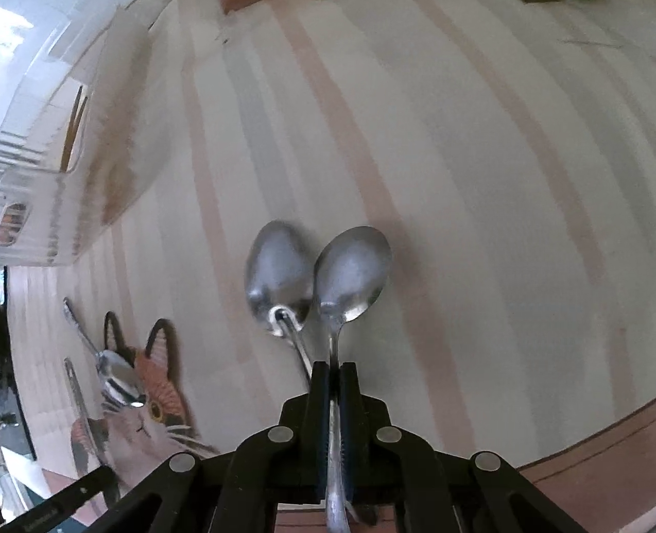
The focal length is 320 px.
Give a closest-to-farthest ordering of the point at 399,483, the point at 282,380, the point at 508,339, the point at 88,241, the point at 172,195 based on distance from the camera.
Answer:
1. the point at 399,483
2. the point at 508,339
3. the point at 282,380
4. the point at 172,195
5. the point at 88,241

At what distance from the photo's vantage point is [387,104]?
0.409 feet

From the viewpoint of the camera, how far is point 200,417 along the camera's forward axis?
138 mm

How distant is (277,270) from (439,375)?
7.3cm

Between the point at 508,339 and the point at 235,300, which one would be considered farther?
the point at 235,300

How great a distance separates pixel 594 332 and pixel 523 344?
0.102 ft

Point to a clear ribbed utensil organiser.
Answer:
(52, 182)

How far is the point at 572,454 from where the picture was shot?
79 mm

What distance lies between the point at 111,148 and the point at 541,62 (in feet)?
0.97

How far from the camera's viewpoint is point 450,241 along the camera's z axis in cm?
10.9

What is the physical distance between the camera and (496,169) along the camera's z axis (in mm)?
106

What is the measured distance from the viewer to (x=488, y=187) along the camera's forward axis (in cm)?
10.6

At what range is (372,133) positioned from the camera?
125 mm

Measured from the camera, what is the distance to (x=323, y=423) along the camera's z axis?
0.08 meters

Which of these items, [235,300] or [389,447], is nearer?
[389,447]

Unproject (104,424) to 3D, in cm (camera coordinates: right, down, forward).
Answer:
(-17.2, 11.5, 17.4)

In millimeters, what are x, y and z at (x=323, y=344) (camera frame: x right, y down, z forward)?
(-2, 31, 122)

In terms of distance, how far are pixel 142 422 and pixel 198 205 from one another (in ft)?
0.44
